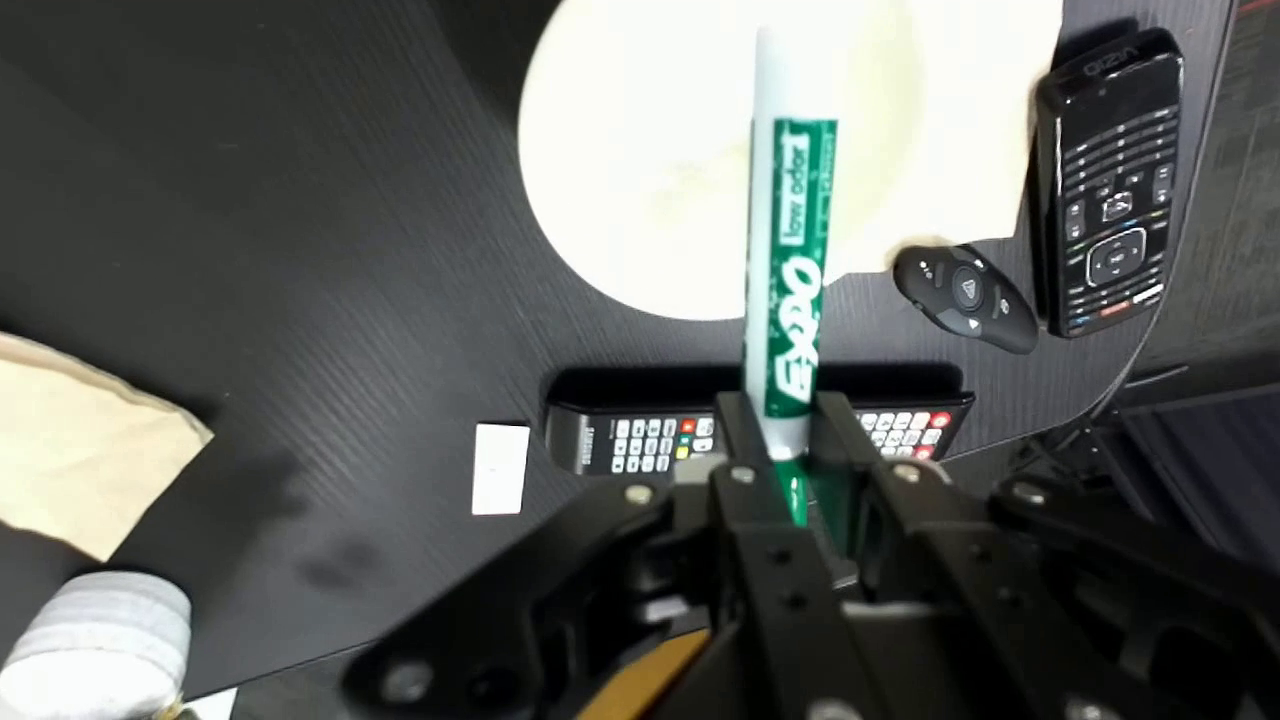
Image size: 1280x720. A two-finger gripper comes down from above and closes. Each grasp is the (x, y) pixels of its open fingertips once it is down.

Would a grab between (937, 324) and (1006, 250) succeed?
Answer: Yes

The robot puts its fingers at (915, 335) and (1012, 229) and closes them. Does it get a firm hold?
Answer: Yes

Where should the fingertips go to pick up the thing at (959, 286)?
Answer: [[933, 329], [1011, 245]]

